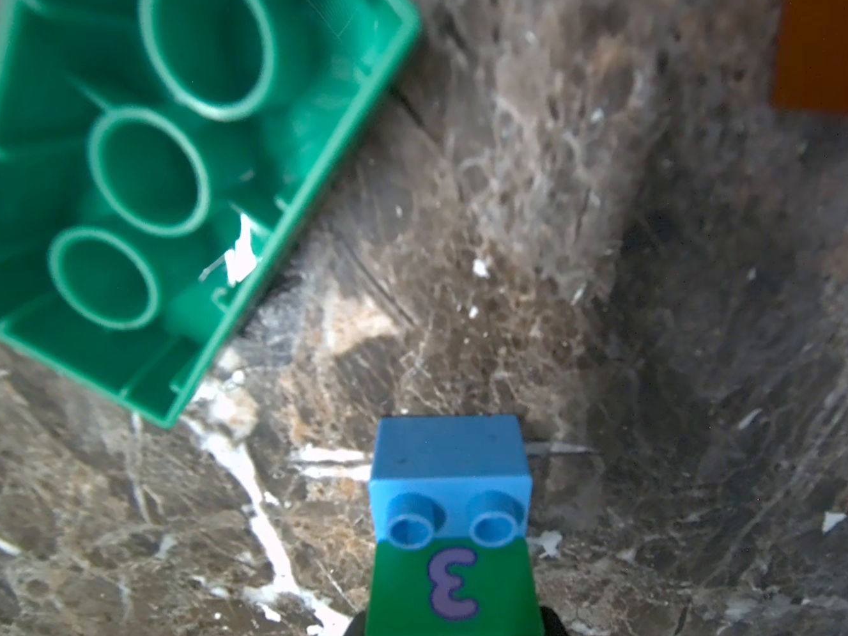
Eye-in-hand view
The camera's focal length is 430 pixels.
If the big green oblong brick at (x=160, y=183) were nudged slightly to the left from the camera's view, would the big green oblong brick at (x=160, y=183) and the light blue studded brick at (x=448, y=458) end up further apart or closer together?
further apart
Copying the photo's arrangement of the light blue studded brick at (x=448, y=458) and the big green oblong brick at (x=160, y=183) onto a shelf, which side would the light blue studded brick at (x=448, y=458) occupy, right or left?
right
